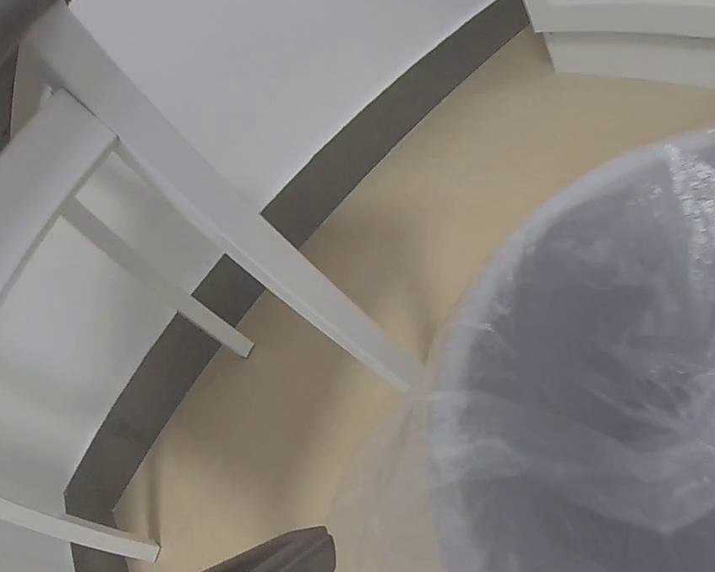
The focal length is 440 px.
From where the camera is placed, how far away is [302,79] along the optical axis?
2.292ft

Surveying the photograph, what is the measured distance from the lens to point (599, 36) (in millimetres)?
540

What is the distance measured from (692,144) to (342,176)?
0.679 meters

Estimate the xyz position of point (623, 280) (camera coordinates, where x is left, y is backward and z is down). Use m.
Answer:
(-0.115, -0.167, -0.004)

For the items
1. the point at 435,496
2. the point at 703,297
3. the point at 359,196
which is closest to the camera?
the point at 435,496

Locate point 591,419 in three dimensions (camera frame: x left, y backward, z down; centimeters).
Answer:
(-10.4, -17.4, 6.2)

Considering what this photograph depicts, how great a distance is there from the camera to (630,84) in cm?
54.9

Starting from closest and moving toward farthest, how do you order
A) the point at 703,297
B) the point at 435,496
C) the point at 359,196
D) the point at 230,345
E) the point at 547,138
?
1. the point at 435,496
2. the point at 703,297
3. the point at 547,138
4. the point at 230,345
5. the point at 359,196

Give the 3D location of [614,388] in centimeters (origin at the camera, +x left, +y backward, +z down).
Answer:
(-11.9, -17.8, 4.9)

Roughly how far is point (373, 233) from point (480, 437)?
1.801ft

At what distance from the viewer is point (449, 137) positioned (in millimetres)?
725

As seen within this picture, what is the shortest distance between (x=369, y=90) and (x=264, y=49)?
0.199m

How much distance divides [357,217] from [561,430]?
23.52 inches

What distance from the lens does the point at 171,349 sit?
711 millimetres

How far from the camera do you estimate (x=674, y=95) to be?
48.1 cm

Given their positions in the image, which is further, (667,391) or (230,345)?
(230,345)

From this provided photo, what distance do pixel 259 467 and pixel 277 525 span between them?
86 millimetres

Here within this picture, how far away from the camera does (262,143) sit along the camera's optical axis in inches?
27.79

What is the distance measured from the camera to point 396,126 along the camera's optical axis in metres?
0.806

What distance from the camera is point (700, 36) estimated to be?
1.299 feet

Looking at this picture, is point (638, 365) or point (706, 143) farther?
point (638, 365)

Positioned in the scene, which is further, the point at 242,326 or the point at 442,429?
the point at 242,326

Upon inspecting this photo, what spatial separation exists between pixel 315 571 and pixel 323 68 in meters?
0.749
